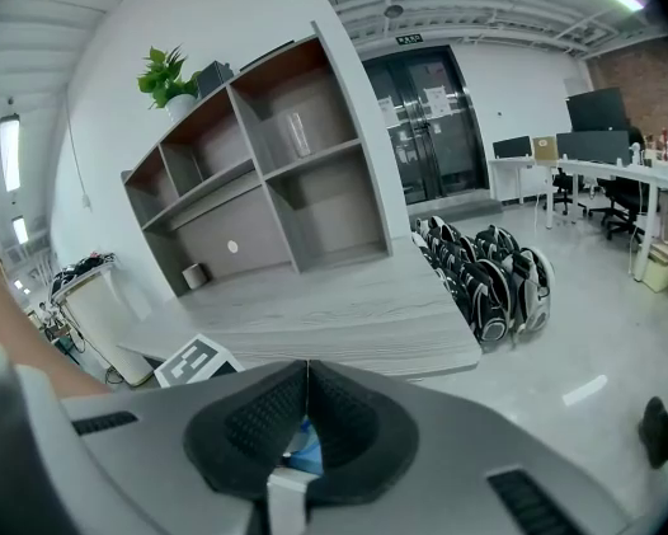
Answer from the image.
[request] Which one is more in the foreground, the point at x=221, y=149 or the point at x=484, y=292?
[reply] point at x=221, y=149
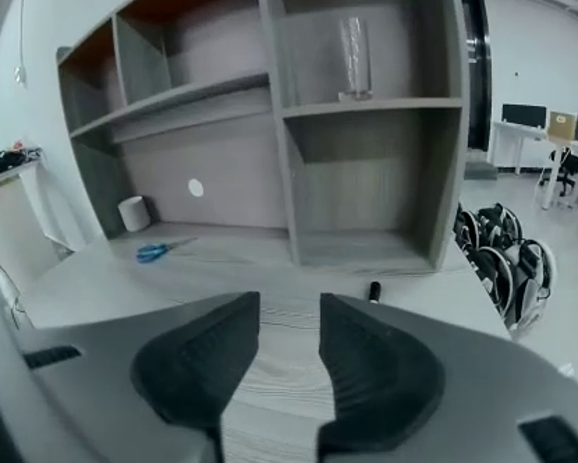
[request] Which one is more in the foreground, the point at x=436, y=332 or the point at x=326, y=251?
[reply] point at x=436, y=332
